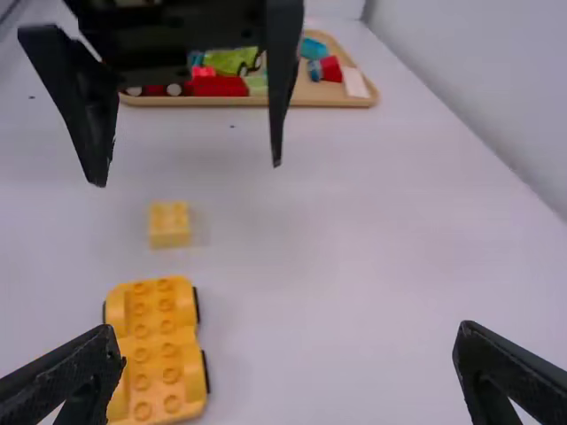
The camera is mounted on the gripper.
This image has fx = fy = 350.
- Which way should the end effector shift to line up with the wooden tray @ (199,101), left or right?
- left
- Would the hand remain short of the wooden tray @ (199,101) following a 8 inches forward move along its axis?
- yes
